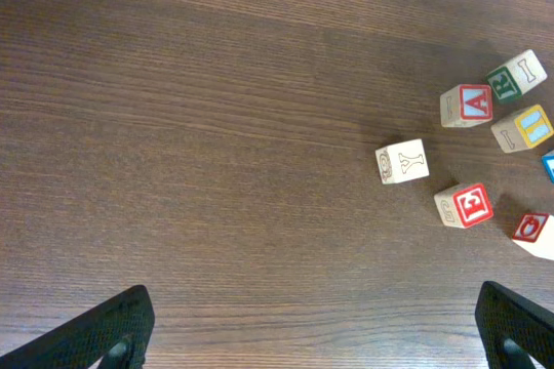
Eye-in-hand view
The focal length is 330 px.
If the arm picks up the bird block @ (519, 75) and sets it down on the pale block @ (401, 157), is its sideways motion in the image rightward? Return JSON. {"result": "no"}
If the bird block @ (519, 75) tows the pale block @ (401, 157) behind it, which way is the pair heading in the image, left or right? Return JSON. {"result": "right"}
